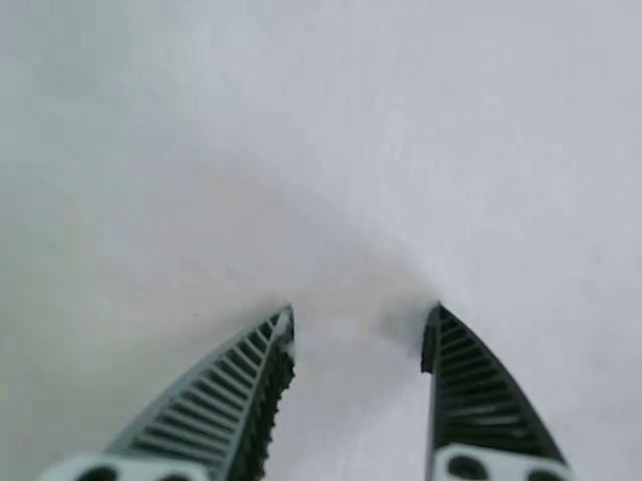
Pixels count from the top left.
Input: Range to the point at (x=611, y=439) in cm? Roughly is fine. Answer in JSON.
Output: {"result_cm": 15}
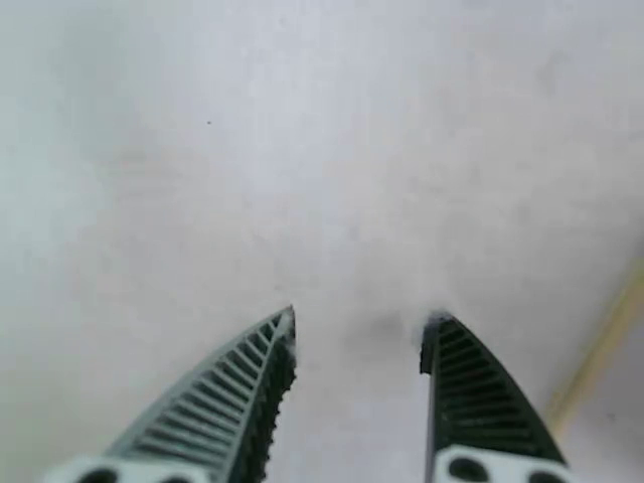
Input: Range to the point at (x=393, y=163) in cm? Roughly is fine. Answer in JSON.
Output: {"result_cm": 13}
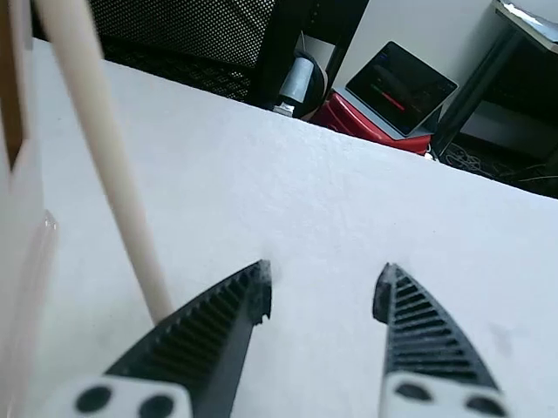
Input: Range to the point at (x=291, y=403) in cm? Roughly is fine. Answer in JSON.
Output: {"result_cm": 14}
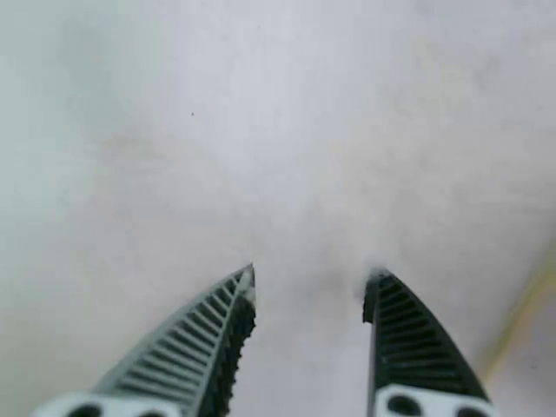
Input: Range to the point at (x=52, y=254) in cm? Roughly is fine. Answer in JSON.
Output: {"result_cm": 15}
